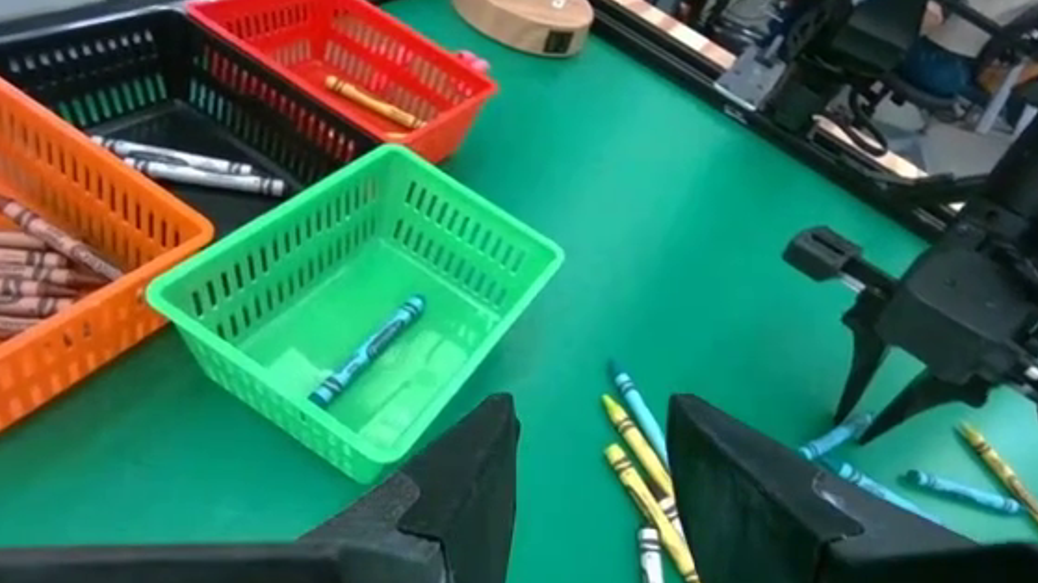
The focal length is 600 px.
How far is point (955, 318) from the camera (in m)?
0.274
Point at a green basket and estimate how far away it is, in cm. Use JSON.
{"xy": [476, 238], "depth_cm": 32.4}
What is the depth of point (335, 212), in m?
0.294
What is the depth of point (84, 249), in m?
0.262
